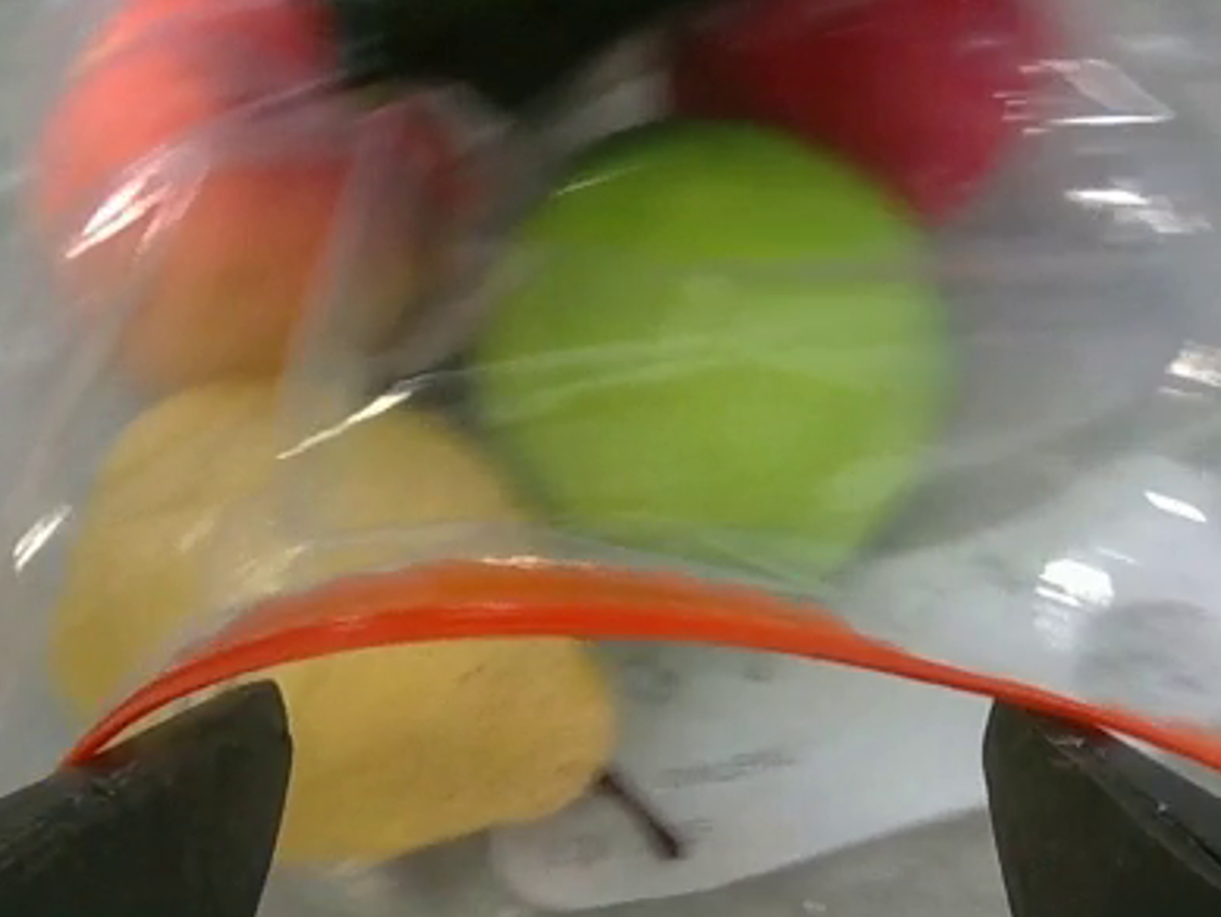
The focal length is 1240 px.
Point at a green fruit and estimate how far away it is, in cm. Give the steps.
Pixel: (717, 337)
Opposite edges: (679, 550), (753, 126)
Size in the image = √((753 − 679)² + (550 − 126)²) = 430 px
True size ≈ 7.3 cm
Distance from the camera = focal length × true size ÷ size in the image = 1240 × 7.3 ÷ 430 = 21.1 cm
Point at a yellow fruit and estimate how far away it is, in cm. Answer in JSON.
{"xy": [422, 742], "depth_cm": 19.9}
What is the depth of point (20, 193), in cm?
28.1
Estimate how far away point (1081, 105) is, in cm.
27.1
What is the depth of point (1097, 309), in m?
0.26
